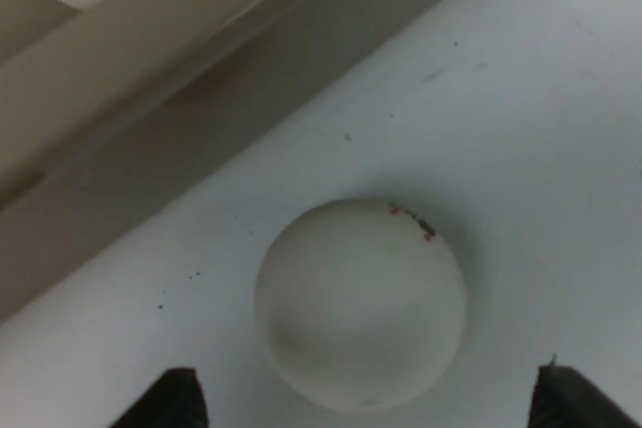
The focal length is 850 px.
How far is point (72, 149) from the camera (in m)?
0.100
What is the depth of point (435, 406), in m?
0.175
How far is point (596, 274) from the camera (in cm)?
18.5
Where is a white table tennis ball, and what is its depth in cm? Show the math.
Pixel: (358, 284)
Endpoints: (360, 200), (360, 411)
Apparent span = 411 - 200 = 211 px
Real span: about 3.8 cm
Distance from the camera = focal length * real span / apparent span = 850 * 3.8 / 211 = 15.3 cm
